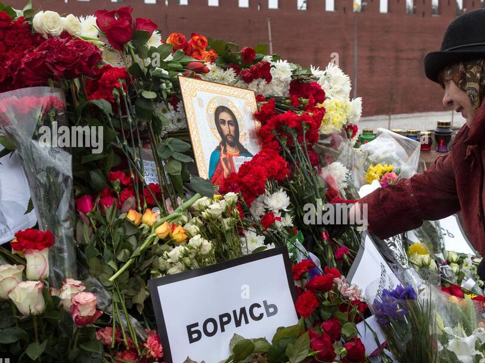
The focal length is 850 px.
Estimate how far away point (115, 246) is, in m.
1.952
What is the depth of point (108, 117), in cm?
210.0
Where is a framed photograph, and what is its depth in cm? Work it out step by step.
Pixel: (220, 126)
Endpoints: (208, 81), (229, 174)
Apparent span = √((229 − 208)² + (174 − 81)²) = 95 px
Actual span ≈ 27.2 cm
Distance from the camera = focal length × actual span ÷ apparent span = 850 × 27.2 ÷ 95 = 243.4 cm
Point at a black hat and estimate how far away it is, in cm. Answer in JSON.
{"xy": [475, 40], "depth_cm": 202.3}
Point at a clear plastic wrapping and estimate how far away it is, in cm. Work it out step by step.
Pixel: (44, 166)
Endpoints: (25, 88), (71, 275)
Apparent span = √((71 − 25)² + (275 − 88)²) = 193 px
Actual span ≈ 43.2 cm
Distance from the camera = focal length × actual span ÷ apparent span = 850 × 43.2 ÷ 193 = 190.3 cm
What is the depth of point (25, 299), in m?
1.663
